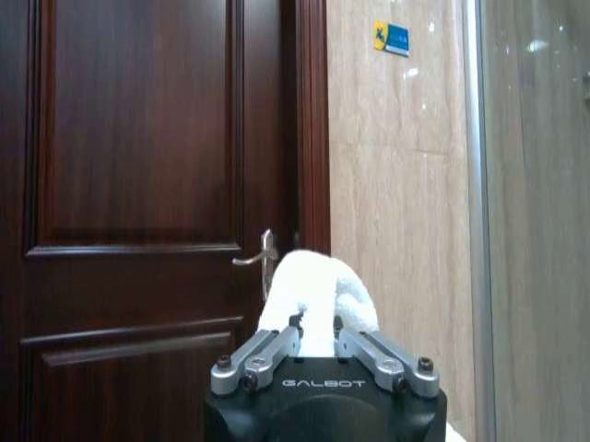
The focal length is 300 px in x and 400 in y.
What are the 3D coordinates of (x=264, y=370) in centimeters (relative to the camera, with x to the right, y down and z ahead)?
(-1.5, 5.0, 13.5)

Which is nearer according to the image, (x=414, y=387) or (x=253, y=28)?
(x=414, y=387)

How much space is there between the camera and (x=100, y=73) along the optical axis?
68.3 centimetres

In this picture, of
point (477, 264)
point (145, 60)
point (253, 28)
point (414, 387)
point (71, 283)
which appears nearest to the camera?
point (414, 387)

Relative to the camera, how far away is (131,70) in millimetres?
706

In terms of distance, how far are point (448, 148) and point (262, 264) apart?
24.37 inches

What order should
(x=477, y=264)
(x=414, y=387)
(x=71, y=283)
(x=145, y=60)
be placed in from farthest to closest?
(x=477, y=264) → (x=145, y=60) → (x=71, y=283) → (x=414, y=387)

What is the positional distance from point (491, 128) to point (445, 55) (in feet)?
0.726

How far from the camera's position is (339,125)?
30.82 inches

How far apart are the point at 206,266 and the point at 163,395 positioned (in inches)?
9.66

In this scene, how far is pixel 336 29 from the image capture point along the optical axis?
0.795 metres

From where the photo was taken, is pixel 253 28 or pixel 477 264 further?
pixel 477 264

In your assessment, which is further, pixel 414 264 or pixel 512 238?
pixel 512 238

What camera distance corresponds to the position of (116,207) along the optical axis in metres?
0.685

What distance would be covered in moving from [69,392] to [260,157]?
0.586m

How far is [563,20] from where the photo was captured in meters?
1.154

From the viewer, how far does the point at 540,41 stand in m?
1.140

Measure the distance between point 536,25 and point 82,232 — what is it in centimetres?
156.8

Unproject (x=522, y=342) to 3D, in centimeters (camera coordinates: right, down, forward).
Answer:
(73.5, 29.1, 97.9)

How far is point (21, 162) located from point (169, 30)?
1.264ft

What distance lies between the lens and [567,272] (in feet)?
3.761

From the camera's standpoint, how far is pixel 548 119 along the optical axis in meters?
1.141

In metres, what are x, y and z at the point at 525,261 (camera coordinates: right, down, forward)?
(0.777, 0.097, 1.018)
